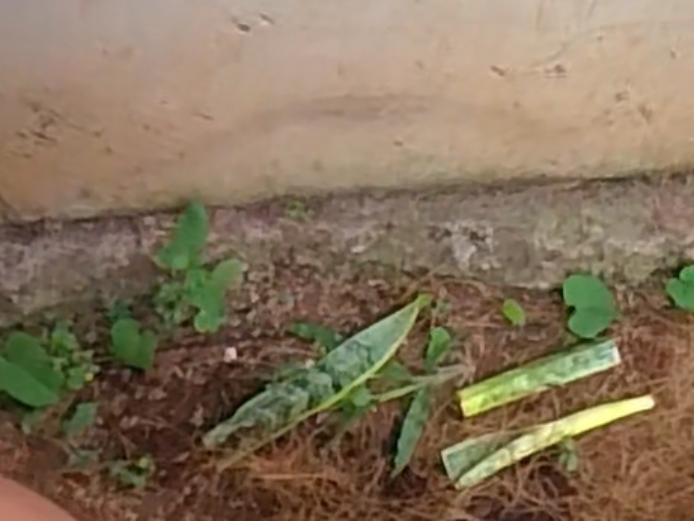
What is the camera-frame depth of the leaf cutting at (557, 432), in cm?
58.8
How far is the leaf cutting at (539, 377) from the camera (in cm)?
60.3
